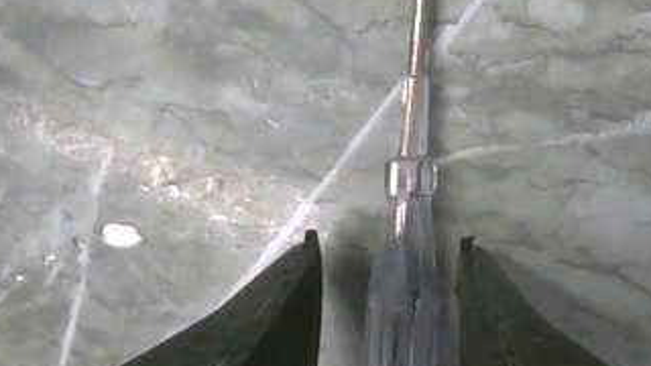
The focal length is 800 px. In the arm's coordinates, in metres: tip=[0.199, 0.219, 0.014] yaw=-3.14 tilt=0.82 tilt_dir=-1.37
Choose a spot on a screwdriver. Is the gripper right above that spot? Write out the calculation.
Screwdriver: at (403, 312)
Spot straight below the gripper: (393, 259)
Error right in the image ≈ 0.002 m
Error up in the image ≈ -0.010 m
Image right, in the arm's axes = (cos(yaw), sin(yaw)) = (cos(-3.14), sin(-3.14)) = (-1.000, -0.002)
Image up, in the arm's axes = (-sin(yaw), cos(yaw)) = (0.002, -1.000)
Move = error right * image right + error up * image up = 0.002 * (-1.000, -0.002) + (-0.010) * (0.002, -1.000) = (-0.002, 0.010) m
New position = tip + move = (0.199, 0.219) + (-0.002, 0.010) = (0.197, 0.229) m
Distance to move = sqrt((-0.002)^2 + 0.010^2) = 0.010 m
Lined up (within 0.02 m)? 0.010 < 0.02, so yes
